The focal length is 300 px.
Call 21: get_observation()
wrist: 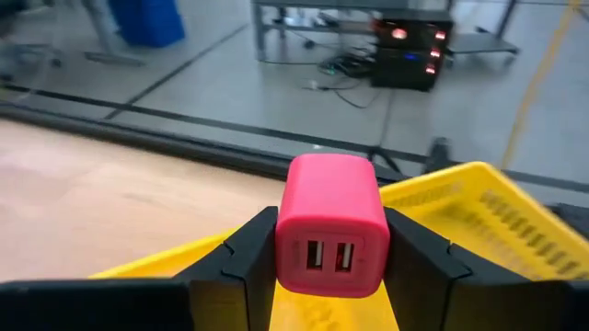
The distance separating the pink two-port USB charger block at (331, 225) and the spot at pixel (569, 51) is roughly 376 centimeters.
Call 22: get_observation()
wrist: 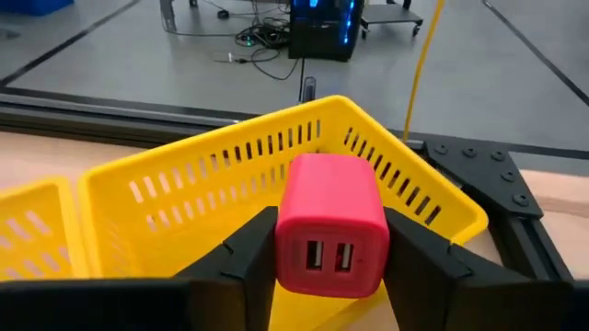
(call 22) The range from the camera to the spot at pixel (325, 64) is 223 centimeters.
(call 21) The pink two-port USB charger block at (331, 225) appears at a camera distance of 8 centimeters.
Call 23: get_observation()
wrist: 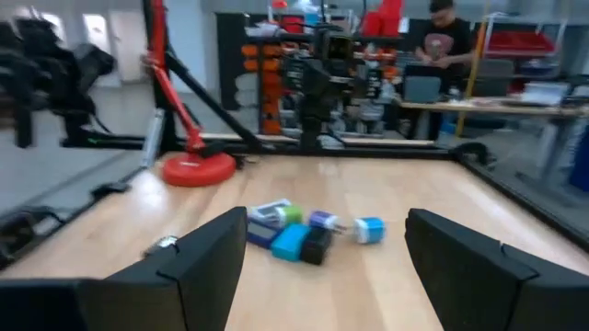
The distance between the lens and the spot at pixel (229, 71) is 443 centimeters.
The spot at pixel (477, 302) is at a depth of 7 centimeters.
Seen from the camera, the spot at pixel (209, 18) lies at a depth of 479 centimeters.
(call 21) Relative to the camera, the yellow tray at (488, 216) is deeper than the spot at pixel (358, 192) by 14 centimeters.
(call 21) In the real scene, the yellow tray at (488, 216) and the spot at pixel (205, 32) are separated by 373 centimeters, point to point.
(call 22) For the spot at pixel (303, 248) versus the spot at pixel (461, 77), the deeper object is the spot at pixel (461, 77).
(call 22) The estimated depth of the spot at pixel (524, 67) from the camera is 241 centimeters.
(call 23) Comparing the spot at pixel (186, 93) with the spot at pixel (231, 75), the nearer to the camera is the spot at pixel (186, 93).
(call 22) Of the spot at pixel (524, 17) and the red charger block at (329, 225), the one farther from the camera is the spot at pixel (524, 17).
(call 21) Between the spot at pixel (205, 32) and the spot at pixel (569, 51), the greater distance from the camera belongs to the spot at pixel (205, 32).
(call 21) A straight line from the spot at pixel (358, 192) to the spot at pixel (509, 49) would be 313 centimeters long.
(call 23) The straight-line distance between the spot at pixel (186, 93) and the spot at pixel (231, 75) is 400 centimeters.
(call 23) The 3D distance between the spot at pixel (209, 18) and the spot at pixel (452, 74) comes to 396 centimeters.
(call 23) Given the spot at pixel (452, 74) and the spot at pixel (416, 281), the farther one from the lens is the spot at pixel (452, 74).
